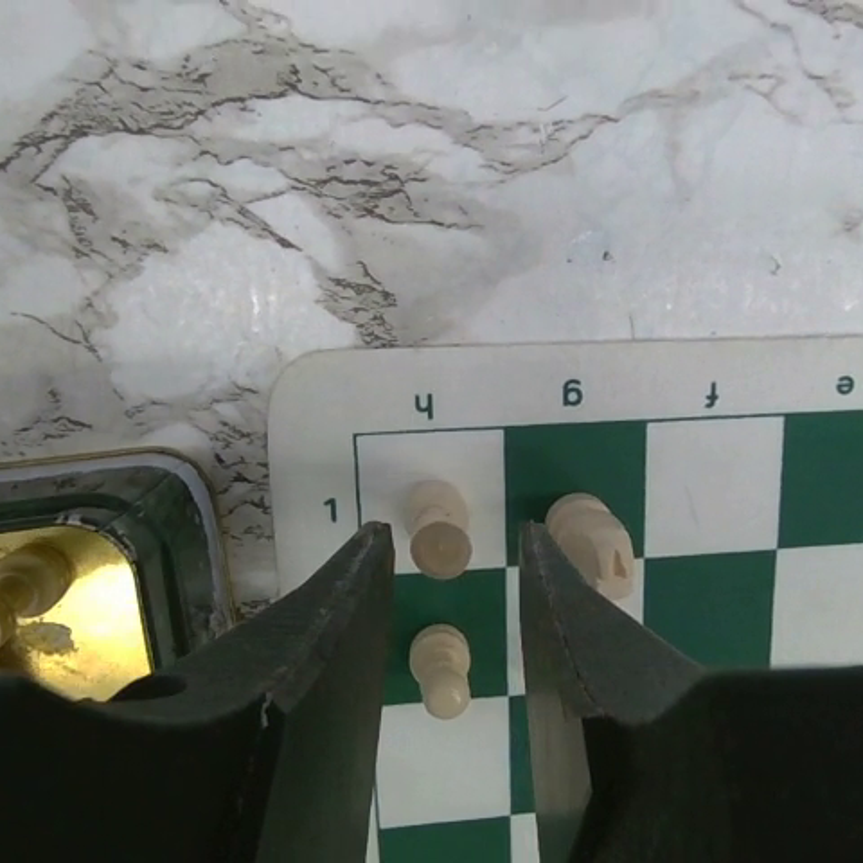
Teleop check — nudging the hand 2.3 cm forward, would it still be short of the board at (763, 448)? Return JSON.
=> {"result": true}
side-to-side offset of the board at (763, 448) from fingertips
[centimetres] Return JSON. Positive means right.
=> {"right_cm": 7.9}
